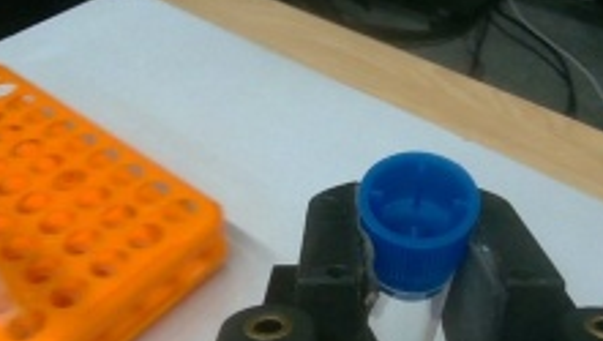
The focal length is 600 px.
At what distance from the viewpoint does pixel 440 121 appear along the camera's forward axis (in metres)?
0.469

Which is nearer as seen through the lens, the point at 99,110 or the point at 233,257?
the point at 233,257

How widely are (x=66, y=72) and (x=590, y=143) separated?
0.426 meters

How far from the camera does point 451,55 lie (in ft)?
5.467

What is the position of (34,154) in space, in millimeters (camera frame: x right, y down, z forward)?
(-155, -9, 359)

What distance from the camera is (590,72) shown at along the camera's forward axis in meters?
1.565

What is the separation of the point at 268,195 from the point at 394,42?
137.6cm

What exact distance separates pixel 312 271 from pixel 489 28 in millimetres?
1828

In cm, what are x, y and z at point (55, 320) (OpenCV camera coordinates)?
(-10.9, 6.7, 27.0)

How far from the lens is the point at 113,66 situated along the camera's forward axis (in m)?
0.517

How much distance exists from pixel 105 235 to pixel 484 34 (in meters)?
1.623

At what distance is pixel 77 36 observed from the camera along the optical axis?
0.556 meters

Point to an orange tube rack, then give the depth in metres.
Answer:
[25, 211], 0.332 metres

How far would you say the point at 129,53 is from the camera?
531 mm

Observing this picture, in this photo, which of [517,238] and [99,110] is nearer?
[517,238]

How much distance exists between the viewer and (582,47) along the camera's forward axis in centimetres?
165.5

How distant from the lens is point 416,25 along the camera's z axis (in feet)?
5.684

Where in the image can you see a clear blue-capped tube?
(413, 274)

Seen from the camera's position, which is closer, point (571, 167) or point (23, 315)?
point (23, 315)
